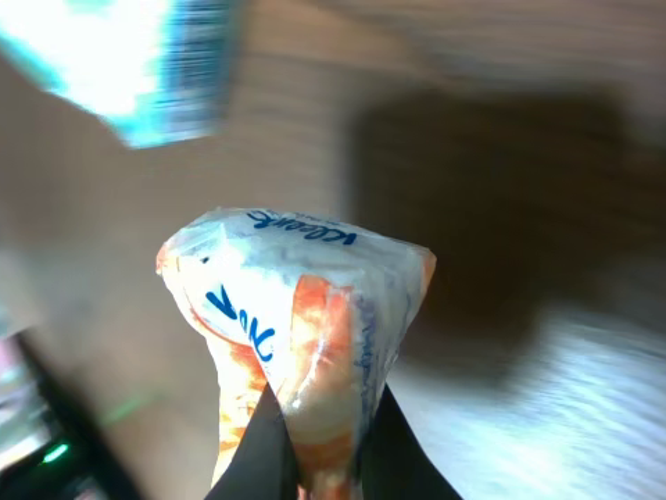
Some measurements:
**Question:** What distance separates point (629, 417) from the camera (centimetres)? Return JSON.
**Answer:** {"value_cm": 9}

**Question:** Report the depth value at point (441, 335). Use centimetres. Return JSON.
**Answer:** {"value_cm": 11}

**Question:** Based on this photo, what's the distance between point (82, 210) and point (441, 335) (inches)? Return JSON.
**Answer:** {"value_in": 9}

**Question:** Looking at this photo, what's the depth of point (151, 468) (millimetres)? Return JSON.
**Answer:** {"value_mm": 340}

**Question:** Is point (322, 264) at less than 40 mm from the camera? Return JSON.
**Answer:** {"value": false}

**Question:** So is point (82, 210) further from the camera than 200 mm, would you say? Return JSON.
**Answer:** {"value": true}

